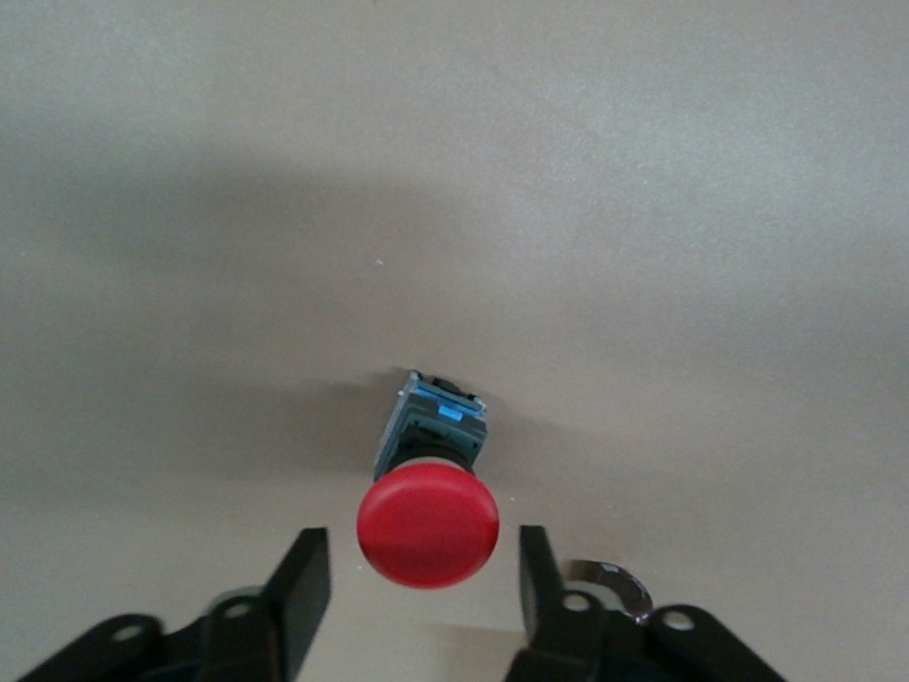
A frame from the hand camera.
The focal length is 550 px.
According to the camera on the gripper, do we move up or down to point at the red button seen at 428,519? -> I'd say up.
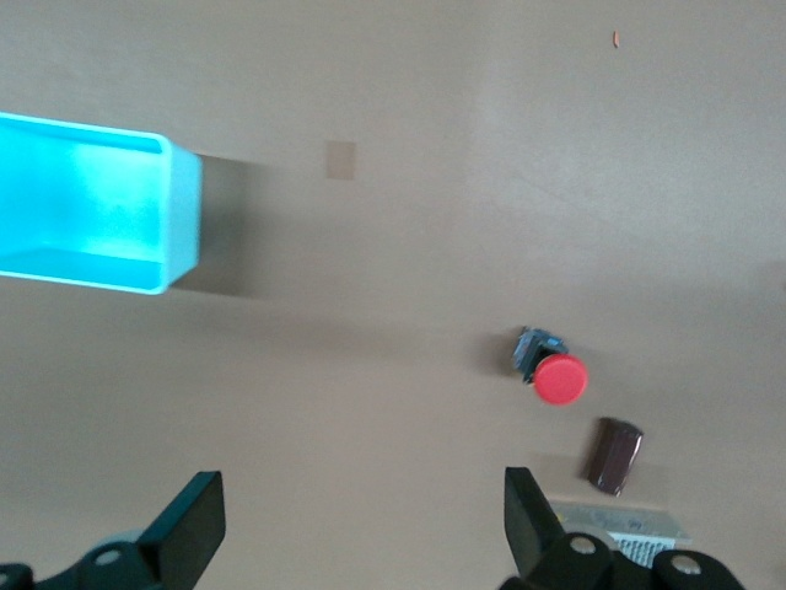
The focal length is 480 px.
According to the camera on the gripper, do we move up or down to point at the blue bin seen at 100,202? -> I'd say up.
